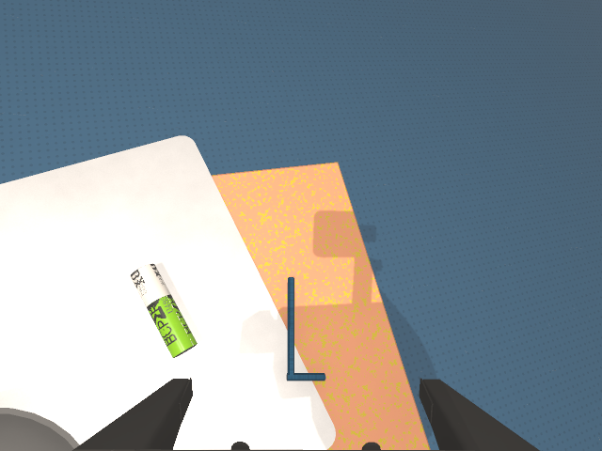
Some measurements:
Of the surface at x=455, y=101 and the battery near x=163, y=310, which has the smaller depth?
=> The battery near x=163, y=310
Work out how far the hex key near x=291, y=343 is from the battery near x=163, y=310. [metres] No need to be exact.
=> About 0.10 m
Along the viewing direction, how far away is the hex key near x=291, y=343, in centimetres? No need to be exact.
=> About 30 cm
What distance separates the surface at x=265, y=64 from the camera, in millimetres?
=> About 1522 mm
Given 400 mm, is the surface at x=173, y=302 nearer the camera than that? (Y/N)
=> Y
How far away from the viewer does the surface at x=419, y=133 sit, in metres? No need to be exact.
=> About 1.61 m
